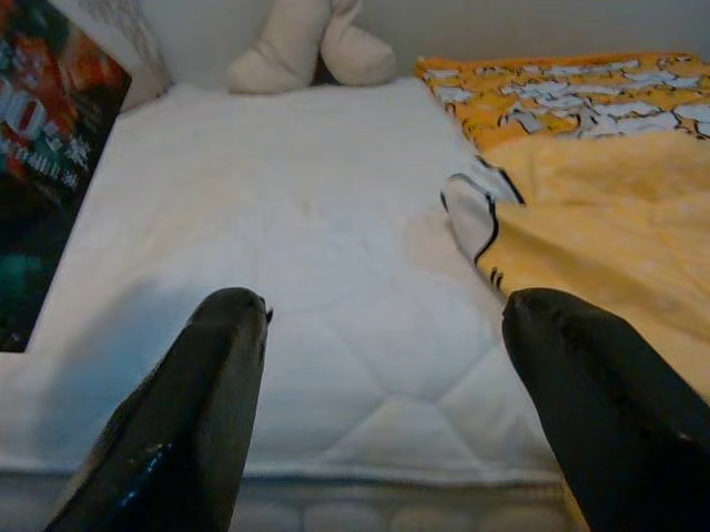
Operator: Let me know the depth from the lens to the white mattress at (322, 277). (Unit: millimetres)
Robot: The depth is 415 mm.
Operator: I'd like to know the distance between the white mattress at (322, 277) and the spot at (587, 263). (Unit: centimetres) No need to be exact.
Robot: That's roughly 22 cm.
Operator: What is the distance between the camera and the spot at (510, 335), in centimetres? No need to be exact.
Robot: About 10 cm.
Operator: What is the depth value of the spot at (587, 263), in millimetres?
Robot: Roughly 328 mm from the viewpoint.
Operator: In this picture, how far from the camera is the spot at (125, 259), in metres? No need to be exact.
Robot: It's about 0.46 m away.
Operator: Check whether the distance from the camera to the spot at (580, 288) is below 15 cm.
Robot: nope
